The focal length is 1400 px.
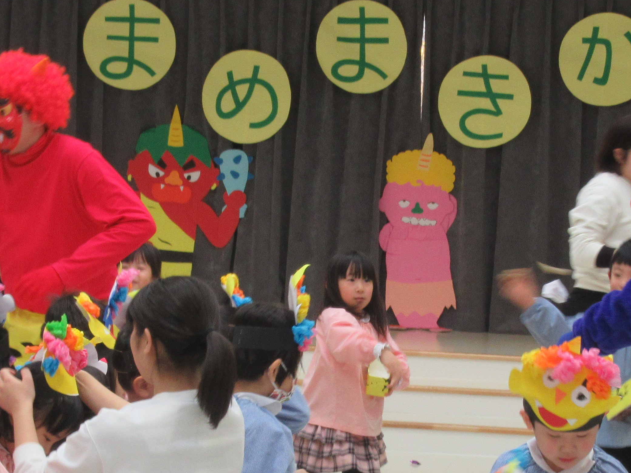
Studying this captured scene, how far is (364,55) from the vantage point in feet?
27.8

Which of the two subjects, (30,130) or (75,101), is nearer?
(30,130)

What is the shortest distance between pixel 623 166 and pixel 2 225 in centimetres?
203

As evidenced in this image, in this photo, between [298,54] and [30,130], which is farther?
[298,54]

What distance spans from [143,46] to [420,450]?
311cm

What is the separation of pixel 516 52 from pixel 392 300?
65.3 inches

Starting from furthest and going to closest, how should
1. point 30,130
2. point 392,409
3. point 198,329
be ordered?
1. point 392,409
2. point 30,130
3. point 198,329

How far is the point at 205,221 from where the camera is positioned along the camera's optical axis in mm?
8547

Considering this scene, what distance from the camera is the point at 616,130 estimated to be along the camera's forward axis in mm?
4638

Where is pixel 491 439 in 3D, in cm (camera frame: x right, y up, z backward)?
(92, -107, -728)

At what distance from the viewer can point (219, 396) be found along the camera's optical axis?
7.58 ft

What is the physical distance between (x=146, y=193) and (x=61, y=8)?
48.4 inches

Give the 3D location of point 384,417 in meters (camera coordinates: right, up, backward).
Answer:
(0.37, -0.97, -7.45)

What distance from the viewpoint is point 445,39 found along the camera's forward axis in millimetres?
8448

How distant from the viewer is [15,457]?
2474mm

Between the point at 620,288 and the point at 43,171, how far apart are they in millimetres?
1589

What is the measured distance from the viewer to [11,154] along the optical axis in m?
3.90

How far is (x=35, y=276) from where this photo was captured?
3.63 m

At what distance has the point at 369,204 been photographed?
8.50 meters

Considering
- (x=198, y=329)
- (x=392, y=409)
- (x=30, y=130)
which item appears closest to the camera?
(x=198, y=329)

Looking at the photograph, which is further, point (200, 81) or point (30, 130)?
point (200, 81)

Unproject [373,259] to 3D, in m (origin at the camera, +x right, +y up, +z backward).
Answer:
(0.34, -0.14, -8.16)

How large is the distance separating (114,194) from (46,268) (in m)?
0.28
